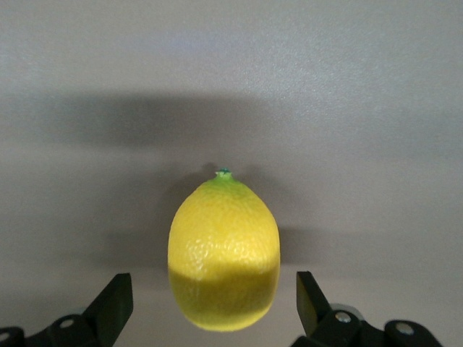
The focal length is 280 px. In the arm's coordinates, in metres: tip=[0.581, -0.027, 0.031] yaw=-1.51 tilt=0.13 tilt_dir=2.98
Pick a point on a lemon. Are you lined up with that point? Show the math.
Lemon: pixel (225, 253)
Where the gripper would land: (214, 276)
Error right in the image ≈ 0.008 m
Error up in the image ≈ 0.030 m
Image right, in the arm's axes = (cos(yaw), sin(yaw)) = (cos(-1.51), sin(-1.51)) = (0.061, -0.998)
Image up, in the arm's axes = (-sin(yaw), cos(yaw)) = (0.998, 0.061)
Move = error right × image right + error up × image up = 0.008 × (0.061, -0.998) + 0.030 × (0.998, 0.061) = (0.030, -0.006) m
New position = tip + move = (0.581, -0.027) + (0.030, -0.006) = (0.611, -0.033) m
Length of the move = √(0.030² + (-0.006)²) = 0.031 m
Lined up (within 0.02 m)? 0.031 ≥ 0.02, so no
